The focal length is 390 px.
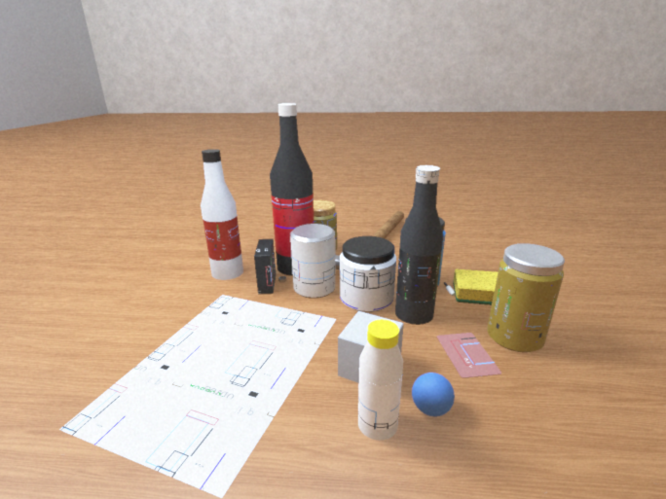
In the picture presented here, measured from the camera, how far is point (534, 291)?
0.481 m

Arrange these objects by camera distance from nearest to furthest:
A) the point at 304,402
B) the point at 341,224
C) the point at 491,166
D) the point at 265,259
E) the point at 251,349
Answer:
the point at 304,402, the point at 251,349, the point at 265,259, the point at 341,224, the point at 491,166

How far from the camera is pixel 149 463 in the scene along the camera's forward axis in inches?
14.95

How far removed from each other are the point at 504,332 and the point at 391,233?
1.408 feet

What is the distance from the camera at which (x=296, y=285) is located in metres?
0.659

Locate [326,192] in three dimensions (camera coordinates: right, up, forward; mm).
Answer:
(-20, 183, 1236)

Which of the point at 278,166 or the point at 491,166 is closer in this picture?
the point at 278,166

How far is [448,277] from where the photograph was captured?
0.718 m

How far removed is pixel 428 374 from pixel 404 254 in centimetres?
18.2

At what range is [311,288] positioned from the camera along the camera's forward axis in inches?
25.37

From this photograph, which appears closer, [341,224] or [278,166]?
[278,166]

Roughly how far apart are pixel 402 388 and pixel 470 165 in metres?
1.283

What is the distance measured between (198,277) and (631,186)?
4.449 ft

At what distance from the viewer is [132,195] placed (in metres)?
1.229

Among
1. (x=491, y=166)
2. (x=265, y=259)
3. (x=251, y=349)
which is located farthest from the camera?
(x=491, y=166)

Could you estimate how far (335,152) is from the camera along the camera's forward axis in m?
1.844

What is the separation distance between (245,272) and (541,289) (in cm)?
50.0

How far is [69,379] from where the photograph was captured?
0.486 meters

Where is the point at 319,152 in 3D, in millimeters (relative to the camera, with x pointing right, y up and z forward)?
(-62, 465, 1848)

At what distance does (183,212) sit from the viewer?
1069mm

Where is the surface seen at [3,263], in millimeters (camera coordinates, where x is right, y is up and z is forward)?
(-678, -28, 791)

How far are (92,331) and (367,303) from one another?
1.367 ft

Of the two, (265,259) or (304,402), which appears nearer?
(304,402)
